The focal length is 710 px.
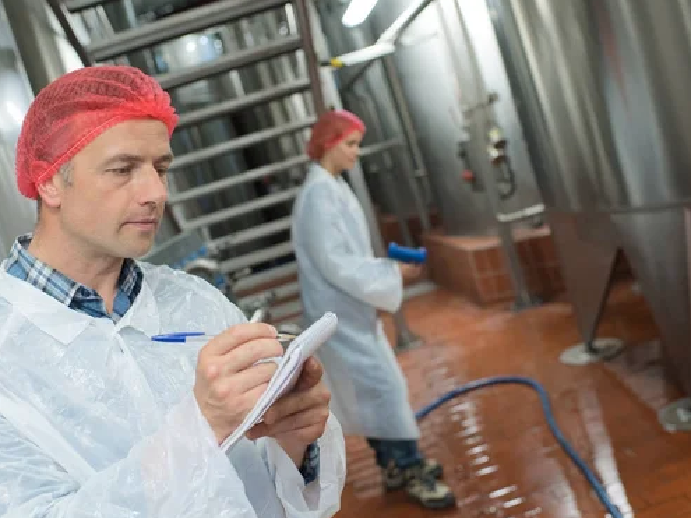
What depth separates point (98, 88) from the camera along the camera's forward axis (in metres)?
1.08

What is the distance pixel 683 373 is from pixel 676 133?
93 centimetres

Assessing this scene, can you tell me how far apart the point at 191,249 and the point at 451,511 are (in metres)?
1.54

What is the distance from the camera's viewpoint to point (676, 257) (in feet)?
8.46

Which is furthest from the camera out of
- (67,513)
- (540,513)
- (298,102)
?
(298,102)

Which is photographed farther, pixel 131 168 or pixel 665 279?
pixel 665 279

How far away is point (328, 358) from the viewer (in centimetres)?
290

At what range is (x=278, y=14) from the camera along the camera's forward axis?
7.14 meters

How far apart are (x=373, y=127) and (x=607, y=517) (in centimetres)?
574

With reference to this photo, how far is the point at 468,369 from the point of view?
13.3 feet

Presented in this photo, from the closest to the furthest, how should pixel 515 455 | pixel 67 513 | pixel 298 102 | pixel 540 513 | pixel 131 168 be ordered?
1. pixel 67 513
2. pixel 131 168
3. pixel 540 513
4. pixel 515 455
5. pixel 298 102

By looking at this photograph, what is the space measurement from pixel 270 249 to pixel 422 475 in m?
1.70

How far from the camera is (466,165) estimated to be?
18.1 ft

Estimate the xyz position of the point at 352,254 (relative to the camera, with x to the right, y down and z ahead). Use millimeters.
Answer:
(27, -17, 2809)

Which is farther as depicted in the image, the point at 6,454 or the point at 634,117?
the point at 634,117

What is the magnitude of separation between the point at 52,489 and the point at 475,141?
4524 mm

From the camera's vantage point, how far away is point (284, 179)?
7934 millimetres

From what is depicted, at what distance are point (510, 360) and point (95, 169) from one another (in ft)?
10.7

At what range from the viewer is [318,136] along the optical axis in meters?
2.95

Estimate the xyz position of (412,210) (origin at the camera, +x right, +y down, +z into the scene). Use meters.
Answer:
(0.68, -0.50, 7.30)

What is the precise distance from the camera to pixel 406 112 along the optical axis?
643cm

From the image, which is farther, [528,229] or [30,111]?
[528,229]

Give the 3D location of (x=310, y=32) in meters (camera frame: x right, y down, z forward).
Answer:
(-0.17, -1.10, 3.45)
